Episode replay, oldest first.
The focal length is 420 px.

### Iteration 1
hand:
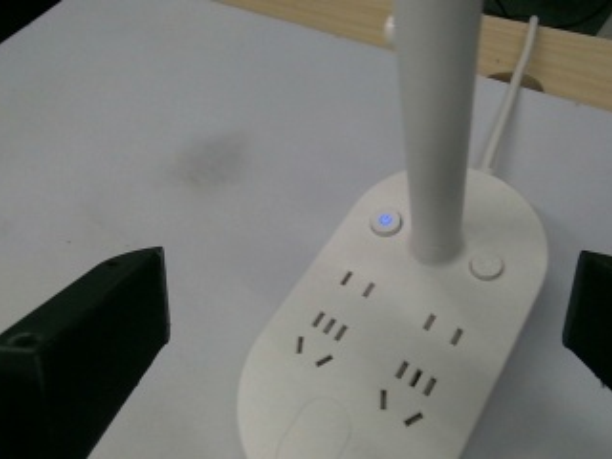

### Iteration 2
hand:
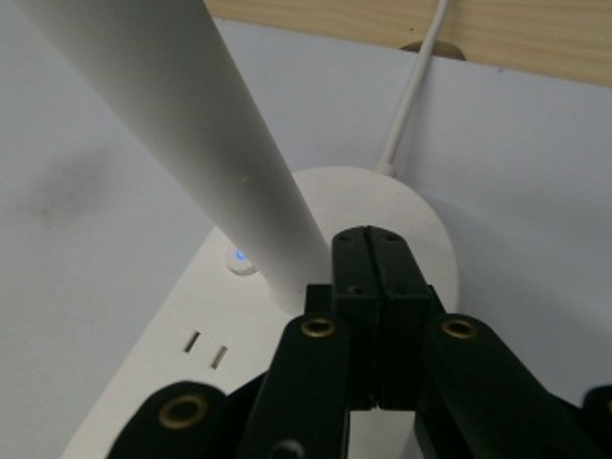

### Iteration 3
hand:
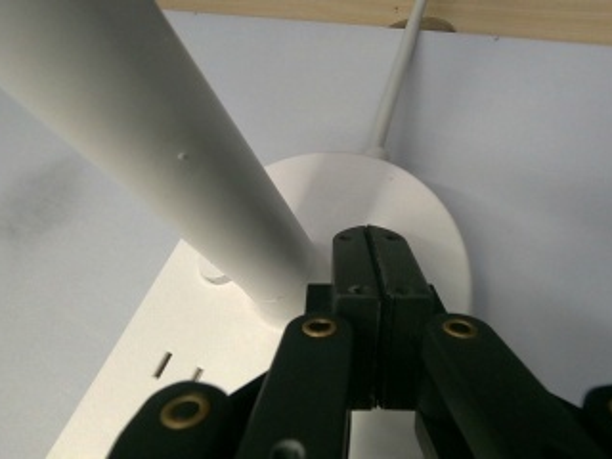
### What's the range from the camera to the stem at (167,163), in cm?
6.2cm or so.

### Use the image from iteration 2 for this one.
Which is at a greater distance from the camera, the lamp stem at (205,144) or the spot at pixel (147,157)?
The spot at pixel (147,157), by depth.

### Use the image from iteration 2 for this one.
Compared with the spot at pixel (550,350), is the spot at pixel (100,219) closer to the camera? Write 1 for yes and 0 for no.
0

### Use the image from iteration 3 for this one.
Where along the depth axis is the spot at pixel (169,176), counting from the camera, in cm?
The depth is 6.4cm.

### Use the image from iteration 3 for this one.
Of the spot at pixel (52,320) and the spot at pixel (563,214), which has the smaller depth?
The closer one is the spot at pixel (563,214).

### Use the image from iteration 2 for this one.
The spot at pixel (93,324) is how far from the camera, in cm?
About 19.9cm.

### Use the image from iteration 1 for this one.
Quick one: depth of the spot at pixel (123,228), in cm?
Looks like 30.0cm.

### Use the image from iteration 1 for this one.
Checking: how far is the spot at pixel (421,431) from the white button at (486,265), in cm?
7.6cm or so.

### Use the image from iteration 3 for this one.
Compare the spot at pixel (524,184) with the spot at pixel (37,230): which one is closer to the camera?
The spot at pixel (524,184) sits closer.

